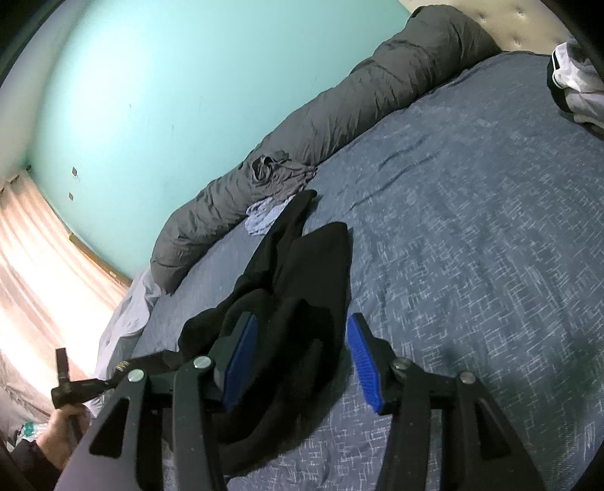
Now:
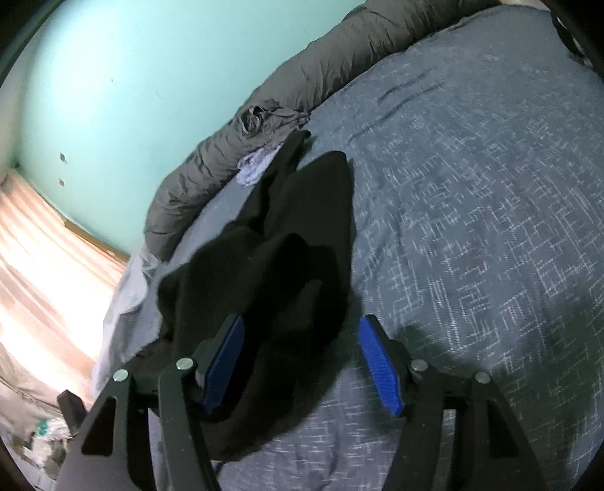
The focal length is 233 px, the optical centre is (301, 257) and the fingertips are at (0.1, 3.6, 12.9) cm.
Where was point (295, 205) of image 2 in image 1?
[301, 268]
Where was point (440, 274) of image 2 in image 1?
[411, 338]
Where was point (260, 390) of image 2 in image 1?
[273, 419]
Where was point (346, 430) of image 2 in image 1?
[335, 448]
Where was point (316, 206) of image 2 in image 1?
[319, 272]
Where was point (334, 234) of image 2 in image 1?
[332, 298]
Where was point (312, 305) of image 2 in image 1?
[315, 362]
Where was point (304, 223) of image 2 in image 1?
[309, 285]
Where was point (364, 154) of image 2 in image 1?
[362, 225]
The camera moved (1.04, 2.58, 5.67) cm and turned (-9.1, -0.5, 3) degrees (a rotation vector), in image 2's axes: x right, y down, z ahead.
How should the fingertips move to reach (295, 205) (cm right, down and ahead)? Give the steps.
In image 1: (301, 268)
Lens distortion: small
With the camera's turn undone = (301, 268) rotated by (9.1, 0.5, -3) degrees = (303, 231)
Disparity in y = 231 - 205 = 26 px
Pixels from centre = 231 - 257 = -26 px
Depth = (focal length * move down - pixels from centre * move ahead) / disparity = (233 * 2.58 - (-26) * 5.67) / 26 = (601.14 - (-147.42)) / 26 = 748.56 / 26 = 28.8 cm
Right of the camera: about -0.8 cm
Down from the camera: about -6.6 cm
From the fingertips = (right, down, depth) - fingertips = (-0.8, -6.6, 28.8) - (0.1, 3.6, 12.9) = (-0.9, -10.2, 15.9) cm
Between the fingers? no
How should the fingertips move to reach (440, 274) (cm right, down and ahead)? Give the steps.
In image 1: (411, 338)
Lens distortion: large, but it mostly cancels out here
With the camera's turn undone = (411, 338) rotated by (9.1, 0.5, -3) degrees = (412, 293)
Disparity in x = 412 - 440 = -28 px
Pixels from centre = 412 - 301 = 111 px
Depth = (focal length * move right - pixels from centre * move ahead) / disparity = (233 * 1.04 - 111 * 5.67) / (-28) = (242.32 - 629.37) / (-28) = -387.05 / (-28) = 13.8 cm
Right of the camera: about 9.5 cm
Down from the camera: about 1.2 cm
From the fingertips = (right, down, depth) - fingertips = (9.5, 1.2, 13.8) - (0.1, 3.6, 12.9) = (9.4, -2.4, 0.9) cm
Between the fingers? no
